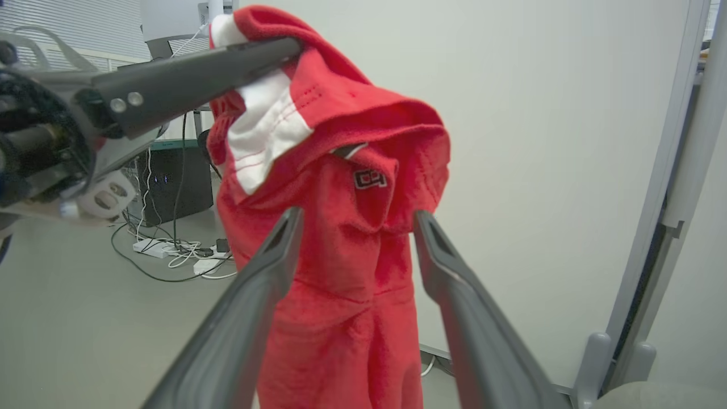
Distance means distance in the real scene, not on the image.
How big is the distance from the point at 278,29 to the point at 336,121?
0.046m

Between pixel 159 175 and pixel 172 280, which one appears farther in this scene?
pixel 159 175

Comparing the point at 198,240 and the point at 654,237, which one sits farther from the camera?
the point at 198,240

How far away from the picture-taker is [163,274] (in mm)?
1167

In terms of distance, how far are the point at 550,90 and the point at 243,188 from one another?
601 mm

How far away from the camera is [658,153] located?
1.518ft

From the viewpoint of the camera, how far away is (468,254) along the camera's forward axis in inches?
25.25

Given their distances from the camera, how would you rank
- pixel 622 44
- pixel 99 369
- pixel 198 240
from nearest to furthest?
pixel 622 44 < pixel 99 369 < pixel 198 240

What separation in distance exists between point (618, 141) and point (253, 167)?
2.093 feet

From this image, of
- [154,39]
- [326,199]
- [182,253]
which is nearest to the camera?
[326,199]

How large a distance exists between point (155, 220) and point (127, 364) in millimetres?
1164

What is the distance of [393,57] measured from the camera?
1.991 feet

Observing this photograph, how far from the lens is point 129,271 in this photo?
3.862 ft

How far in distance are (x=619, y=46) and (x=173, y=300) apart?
1410mm

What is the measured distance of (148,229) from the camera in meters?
1.596

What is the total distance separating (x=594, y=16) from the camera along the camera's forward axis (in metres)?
0.454

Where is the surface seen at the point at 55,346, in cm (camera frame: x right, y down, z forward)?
(-90.5, 42.5, 76.9)

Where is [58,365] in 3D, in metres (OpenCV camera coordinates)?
(-0.825, 0.443, 0.703)

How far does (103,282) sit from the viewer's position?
1102 mm

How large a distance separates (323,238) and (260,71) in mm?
72

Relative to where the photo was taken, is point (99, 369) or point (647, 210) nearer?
point (647, 210)

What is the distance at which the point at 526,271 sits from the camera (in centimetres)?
60.0

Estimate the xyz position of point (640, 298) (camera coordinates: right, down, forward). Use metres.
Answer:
(0.559, 0.190, 0.526)
